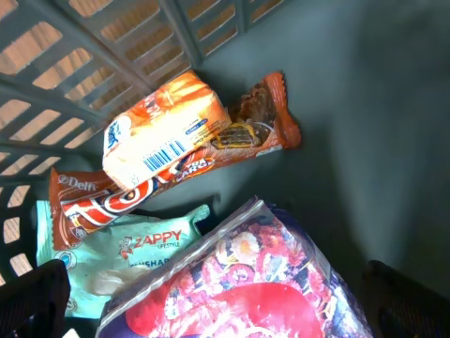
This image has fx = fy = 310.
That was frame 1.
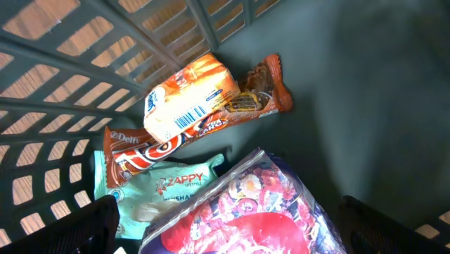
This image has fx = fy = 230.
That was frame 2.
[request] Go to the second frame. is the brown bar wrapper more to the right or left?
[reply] Left.
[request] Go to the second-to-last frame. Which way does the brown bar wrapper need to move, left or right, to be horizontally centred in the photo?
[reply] Right.
